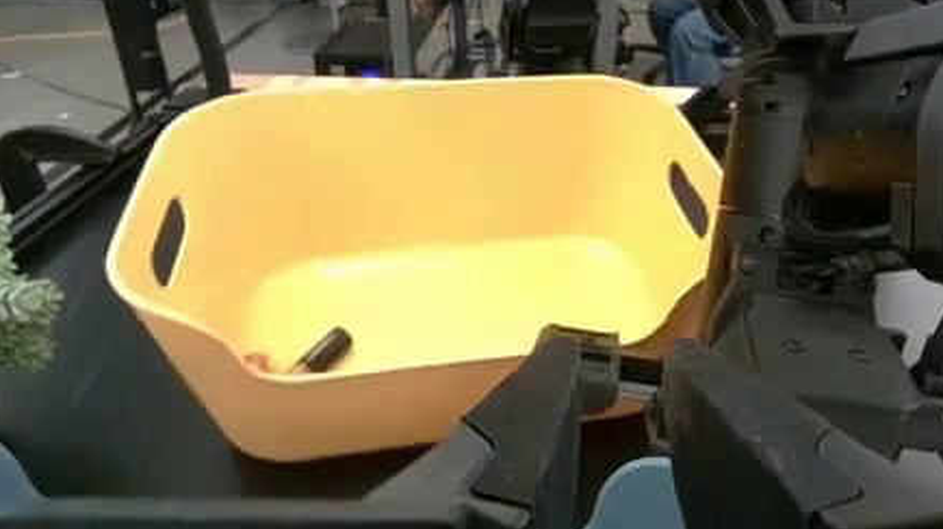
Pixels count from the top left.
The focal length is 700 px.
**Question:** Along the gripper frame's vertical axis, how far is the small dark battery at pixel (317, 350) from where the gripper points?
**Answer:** 0.139 m down

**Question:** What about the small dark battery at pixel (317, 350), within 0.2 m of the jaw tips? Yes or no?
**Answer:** no

